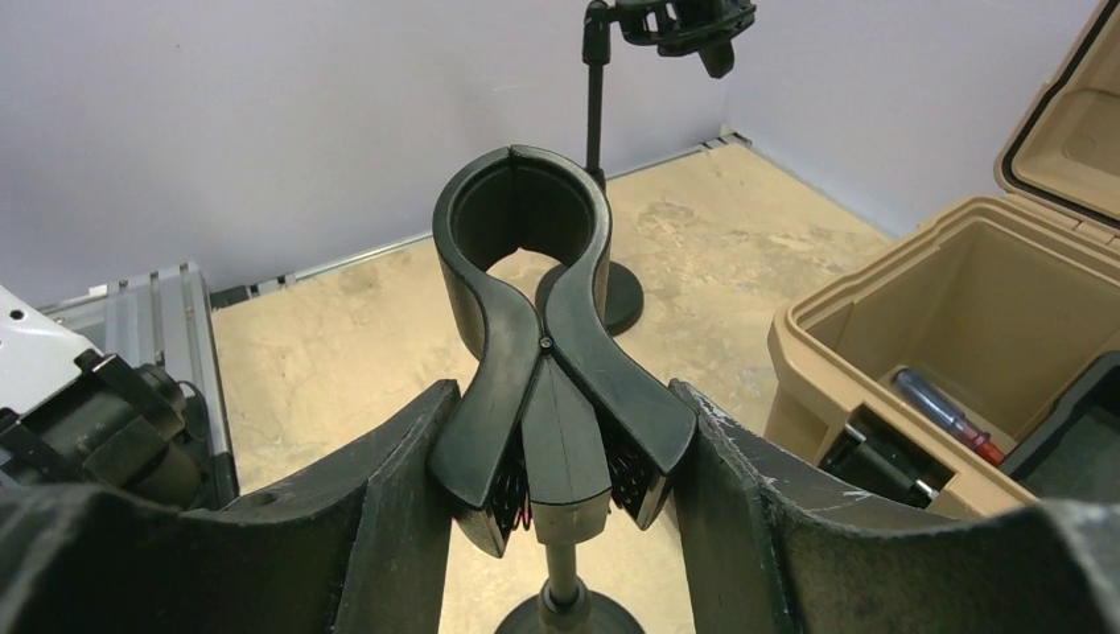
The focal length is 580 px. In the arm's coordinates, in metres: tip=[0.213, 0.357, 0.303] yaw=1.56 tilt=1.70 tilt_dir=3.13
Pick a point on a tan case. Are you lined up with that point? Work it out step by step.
Tan case: at (981, 307)
Going straight down, the gripper lands at: (563, 426)
Error right in the image ≈ 0.312 m
Error up in the image ≈ 0.244 m
Image right, in the arm's axes = (cos(yaw), sin(yaw)) = (cos(1.56), sin(1.56)) = (0.011, 1.000)
Image up, in the arm's axes = (-sin(yaw), cos(yaw)) = (-1.000, 0.011)
Move = error right * image right + error up * image up = 0.312 * (0.011, 1.000) + 0.244 * (-1.000, 0.011) = (-0.241, 0.315) m
New position = tip + move = (0.213, 0.357) + (-0.241, 0.315) = (-0.028, 0.672) m
Distance to move = sqrt((-0.241)^2 + 0.315^2) = 0.397 m
Lined up (within 0.02 m)? 0.397 >= 0.02, so no
